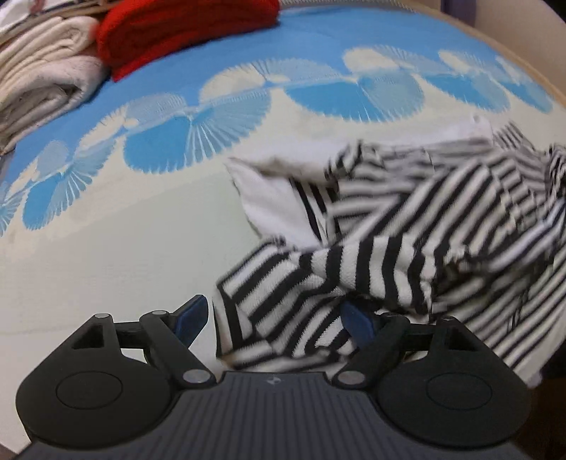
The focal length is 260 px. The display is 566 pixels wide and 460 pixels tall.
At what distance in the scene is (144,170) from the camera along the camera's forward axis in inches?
13.26

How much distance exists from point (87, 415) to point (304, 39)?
2.537 feet

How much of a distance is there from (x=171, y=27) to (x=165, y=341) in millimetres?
837

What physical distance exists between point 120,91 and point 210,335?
680mm

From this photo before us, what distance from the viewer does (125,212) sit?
0.30m

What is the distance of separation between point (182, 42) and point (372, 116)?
0.64 m

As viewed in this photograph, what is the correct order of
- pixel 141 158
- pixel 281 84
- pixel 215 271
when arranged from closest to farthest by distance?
pixel 215 271
pixel 141 158
pixel 281 84

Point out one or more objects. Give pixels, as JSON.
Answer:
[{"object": "rumpled striped garment", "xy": [406, 241]}]

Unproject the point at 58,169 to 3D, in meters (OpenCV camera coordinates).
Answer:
(-0.459, -0.142, 0.392)

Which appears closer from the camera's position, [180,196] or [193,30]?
[180,196]

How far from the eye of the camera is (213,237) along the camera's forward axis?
0.27 metres

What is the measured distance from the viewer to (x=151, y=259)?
0.26 m

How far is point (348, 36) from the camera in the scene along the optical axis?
555 millimetres

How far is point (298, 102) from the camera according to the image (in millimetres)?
381

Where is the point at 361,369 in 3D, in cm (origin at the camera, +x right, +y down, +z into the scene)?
(2.3, 3.7, 6.4)

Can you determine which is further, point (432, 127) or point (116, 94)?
point (116, 94)

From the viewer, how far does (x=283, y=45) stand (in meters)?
0.54

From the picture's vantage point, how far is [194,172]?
32.0cm
